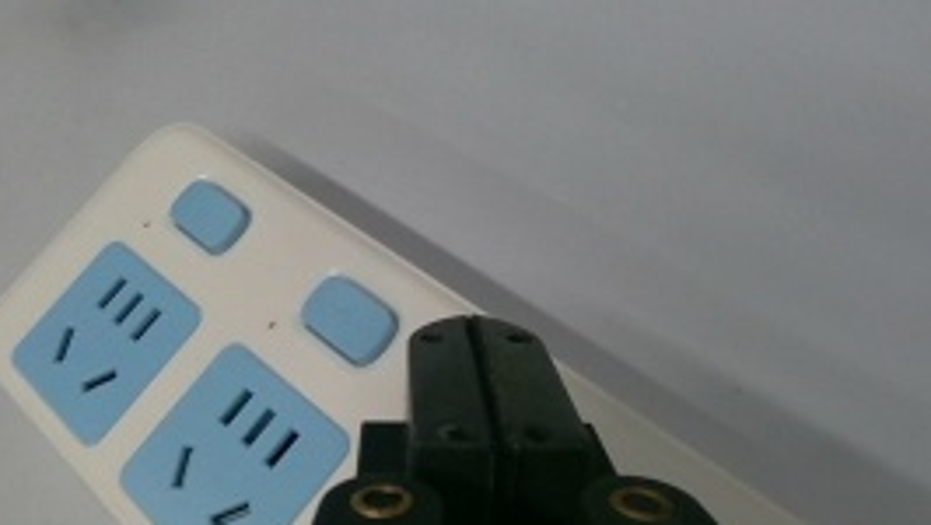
**Question:** One person says the power strip is left of the blue button at (348, 316) in the camera view; another says right. Which word did the mistaken person use: left or right?
**Answer:** Right

**Question:** Turn this photo 90° to the right: does the power strip end up above or below the blue button at (348, 316)?
**Answer:** Above

